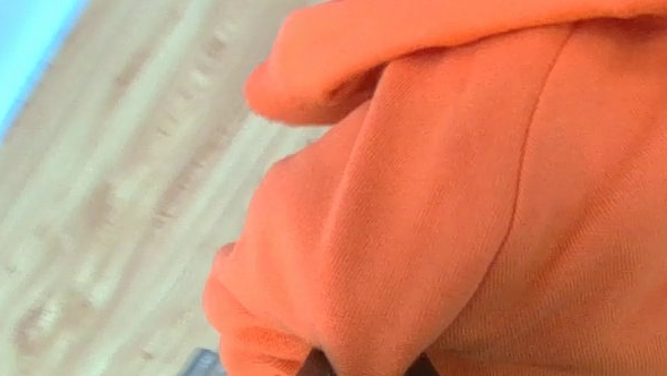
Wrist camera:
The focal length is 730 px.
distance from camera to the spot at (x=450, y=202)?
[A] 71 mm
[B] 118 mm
B
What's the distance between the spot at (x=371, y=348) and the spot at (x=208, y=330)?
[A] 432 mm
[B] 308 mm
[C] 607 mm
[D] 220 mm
A
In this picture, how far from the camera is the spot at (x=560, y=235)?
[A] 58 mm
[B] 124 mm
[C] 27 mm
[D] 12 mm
B
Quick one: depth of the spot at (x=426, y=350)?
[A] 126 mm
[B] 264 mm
A
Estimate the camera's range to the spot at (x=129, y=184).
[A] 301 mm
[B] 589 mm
B
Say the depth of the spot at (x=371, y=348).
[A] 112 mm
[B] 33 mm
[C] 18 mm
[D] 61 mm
A
